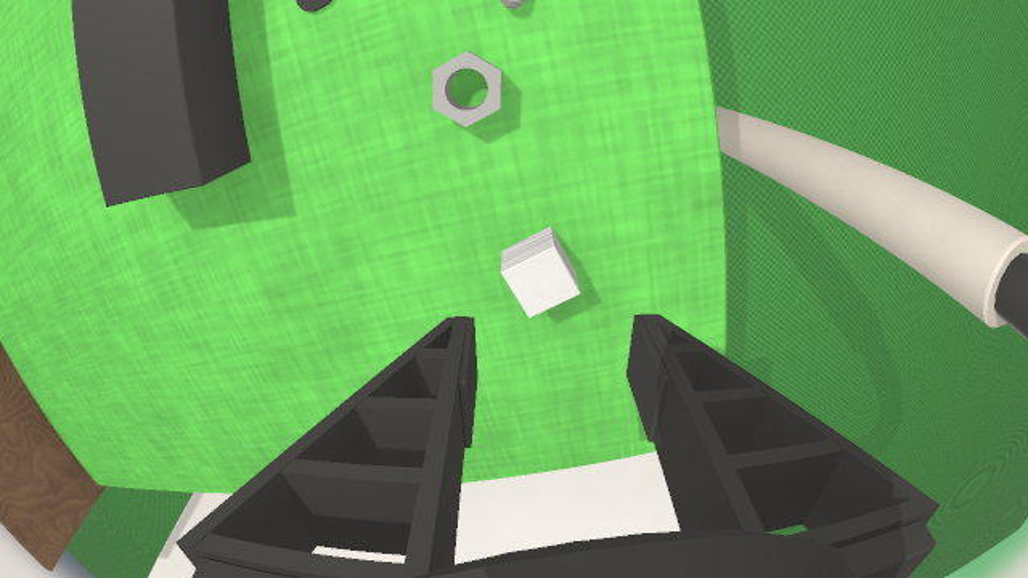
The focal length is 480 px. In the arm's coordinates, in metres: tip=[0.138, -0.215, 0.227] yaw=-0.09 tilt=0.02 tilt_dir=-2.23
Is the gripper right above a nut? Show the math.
Nut: at (442, 89)
Where the gripper would land: (534, 187)
Offset right in the picture ≈ -0.044 m
Offset up in the picture ≈ 0.054 m
Picture right, in the arm's axes = (cos(yaw), sin(yaw)) = (cos(-0.09), sin(-0.09)) = (0.996, -0.090)
Picture up, in the arm's axes = (-sin(yaw), cos(yaw)) = (0.090, 0.996)
Move = offset right * picture right + offset up * picture up = -0.044 * (0.996, -0.090) + 0.054 * (0.090, 0.996) = (-0.039, 0.058) m
Goal = tip + move = (0.138, -0.215) + (-0.039, 0.058) = (0.099, -0.157) m
Length of the move = sqrt((-0.039)^2 + 0.058^2) = 0.070 m
Lined up (within 0.02 m)? 0.070 >= 0.02, so no
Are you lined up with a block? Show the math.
Block: at (538, 272)
Where the gripper would land: (534, 187)
Offset right in the picture ≈ 0.002 m
Offset up in the picture ≈ -0.036 m
Picture right, in the arm's axes = (cos(yaw), sin(yaw)) = (cos(-0.09), sin(-0.09)) = (0.996, -0.090)
Picture up, in the arm's axes = (-sin(yaw), cos(yaw)) = (0.090, 0.996)
Move = offset right * picture right + offset up * picture up = 0.002 * (0.996, -0.090) + (-0.036) * (0.090, 0.996) = (-0.001, -0.036) m
Goal = tip + move = (0.138, -0.215) + (-0.001, -0.036) = (0.137, -0.251) m
Length of the move = sqrt((-0.001)^2 + (-0.036)^2) = 0.036 m
Lined up (within 0.02 m)? 0.036 >= 0.02, so no
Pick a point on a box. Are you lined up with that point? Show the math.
Box: at (158, 93)
Where the gripper would land: (534, 187)
Offset right in the picture ≈ -0.181 m
Offset up in the picture ≈ 0.072 m
Picture right, in the arm's axes = (cos(yaw), sin(yaw)) = (cos(-0.09), sin(-0.09)) = (0.996, -0.090)
Picture up, in the arm's axes = (-sin(yaw), cos(yaw)) = (0.090, 0.996)
Move = offset right * picture right + offset up * picture up = -0.181 * (0.996, -0.090) + 0.072 * (0.090, 0.996) = (-0.174, 0.088) m
Goal = tip + move = (0.138, -0.215) + (-0.174, 0.088) = (-0.036, -0.127) m
Length of the move = sqrt((-0.174)^2 + 0.088^2) = 0.195 m
Lined up (within 0.02 m)? 0.195 >= 0.02, so no
